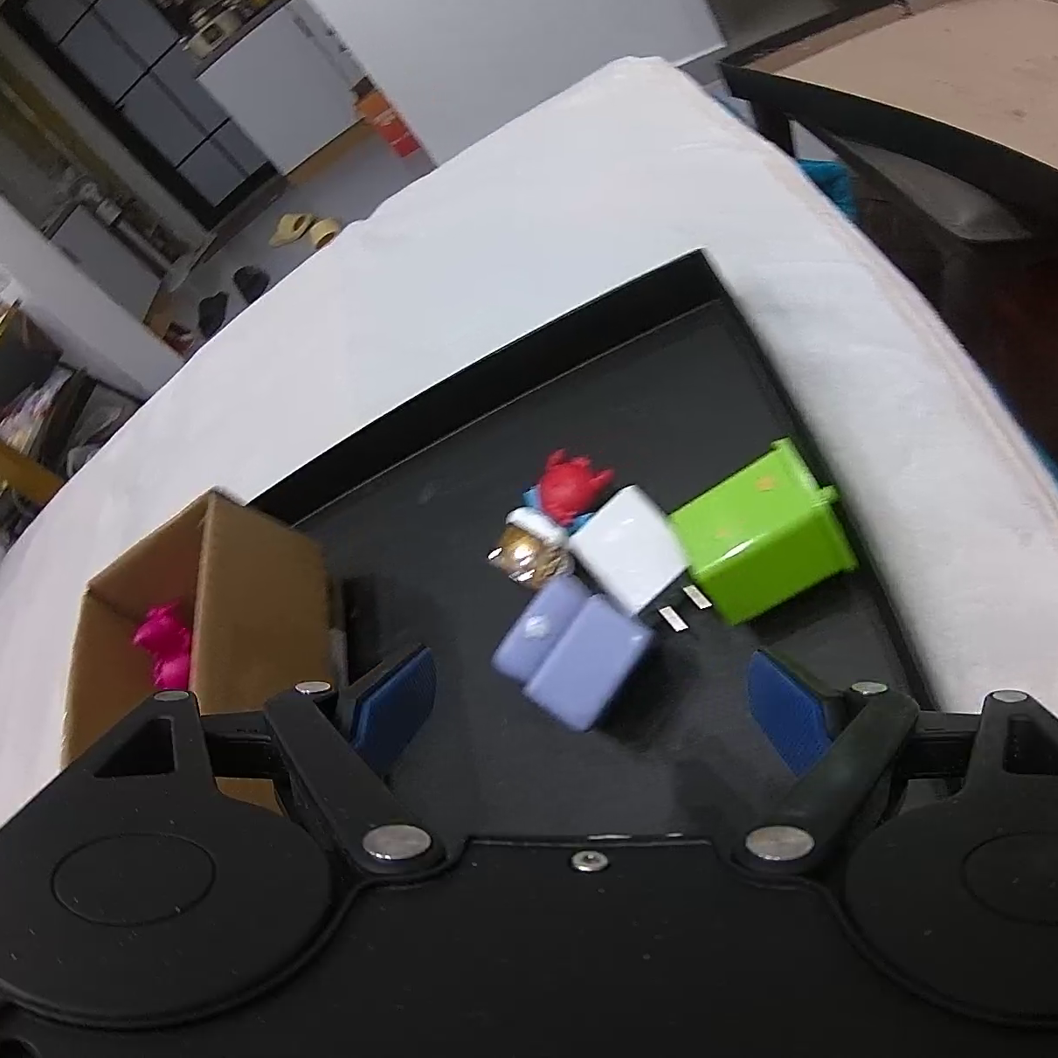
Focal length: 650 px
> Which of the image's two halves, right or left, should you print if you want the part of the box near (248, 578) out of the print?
right
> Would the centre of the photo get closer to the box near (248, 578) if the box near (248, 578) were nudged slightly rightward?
yes
